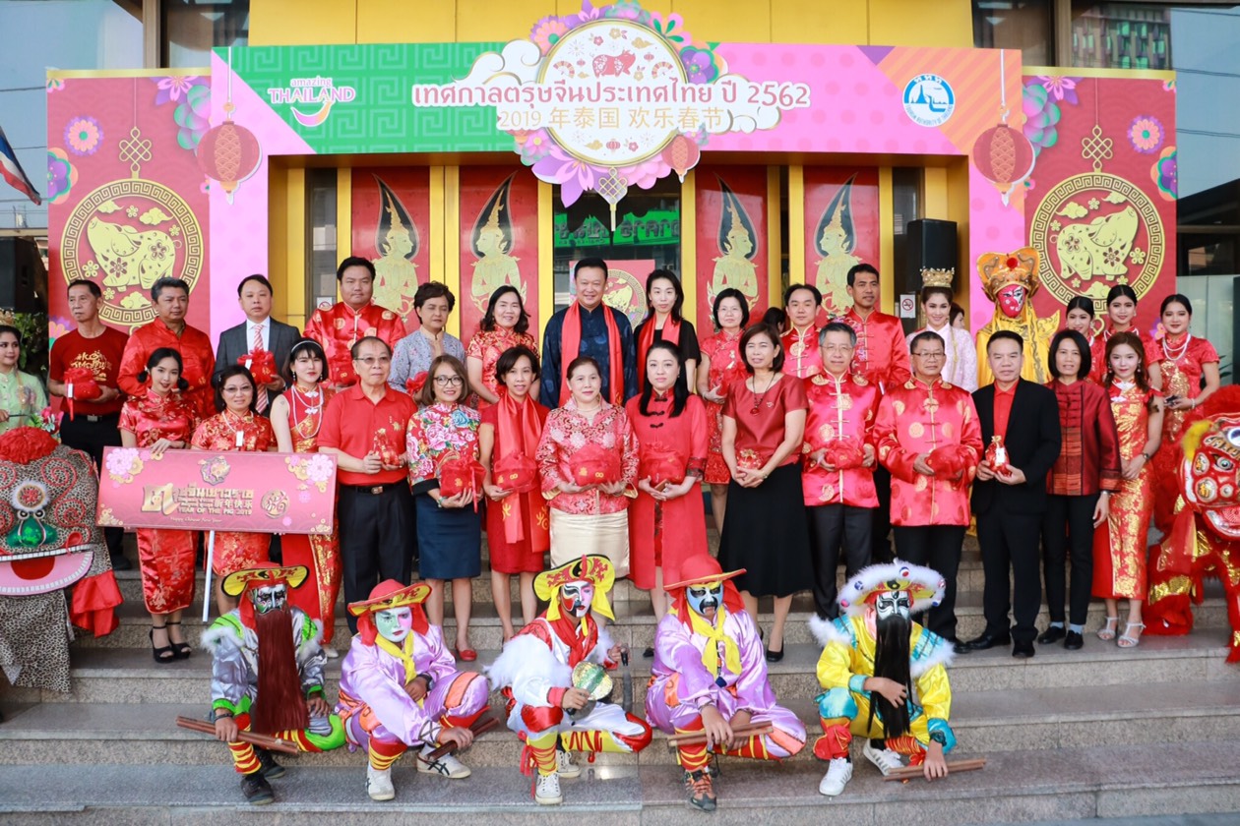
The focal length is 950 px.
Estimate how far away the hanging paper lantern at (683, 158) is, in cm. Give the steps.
Edges: (693, 139), (670, 167)
Actual span ~ 26.8 cm
Span in the image = sqrt((693 - 670)**2 + (167 - 139)**2) = 36 px
Distance = focal length * actual span / span in the image = 950 * 26.8 / 36 = 707.2 cm
